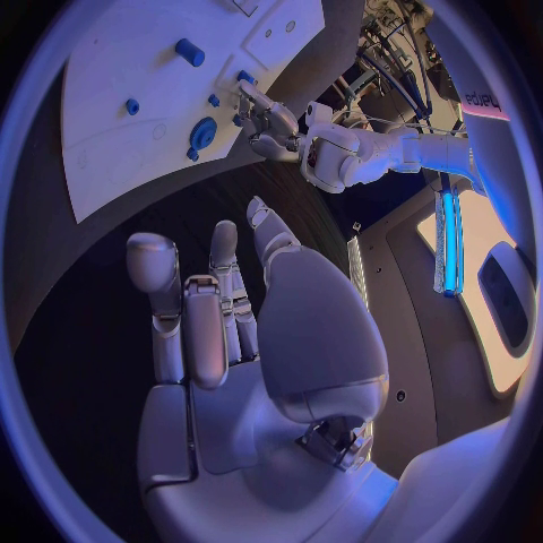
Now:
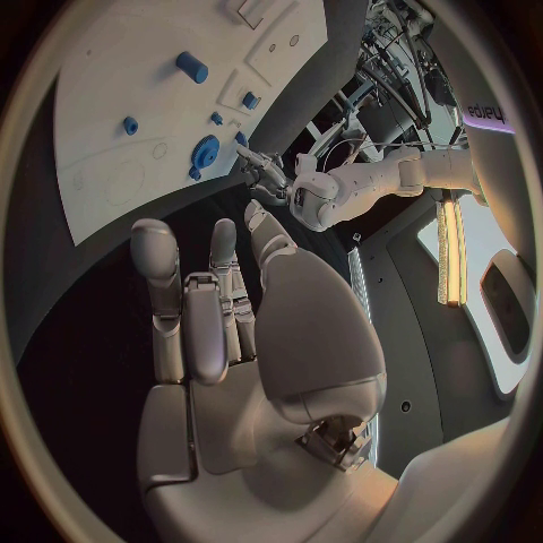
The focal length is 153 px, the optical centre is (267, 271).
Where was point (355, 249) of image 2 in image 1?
[355, 238]
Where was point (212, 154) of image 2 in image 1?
[209, 135]
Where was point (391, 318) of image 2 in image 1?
[389, 308]
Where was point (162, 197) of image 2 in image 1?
[161, 177]
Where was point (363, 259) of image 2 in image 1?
[363, 249]
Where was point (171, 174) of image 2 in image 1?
[170, 157]
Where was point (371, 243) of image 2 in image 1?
[371, 233]
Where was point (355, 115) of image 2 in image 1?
[357, 103]
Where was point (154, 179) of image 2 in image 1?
[154, 159]
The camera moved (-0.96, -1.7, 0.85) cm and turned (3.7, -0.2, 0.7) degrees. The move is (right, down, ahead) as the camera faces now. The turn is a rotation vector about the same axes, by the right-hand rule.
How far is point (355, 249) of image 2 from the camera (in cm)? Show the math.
Match in image 1: (355, 238)
Lens distortion: too large to triangulate
Depth by eye: about 264.0 cm
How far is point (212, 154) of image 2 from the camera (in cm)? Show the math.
Match in image 1: (209, 135)
Lens distortion: too large to triangulate
Depth by eye: about 24.5 cm
